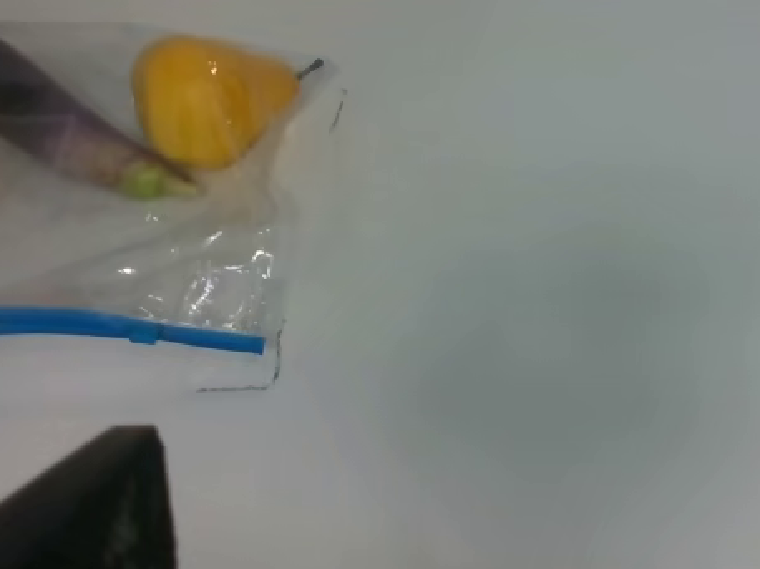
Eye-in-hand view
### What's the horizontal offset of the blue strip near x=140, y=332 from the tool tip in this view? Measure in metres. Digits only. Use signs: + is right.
-0.167

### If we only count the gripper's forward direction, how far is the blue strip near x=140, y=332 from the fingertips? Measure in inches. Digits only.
11.6

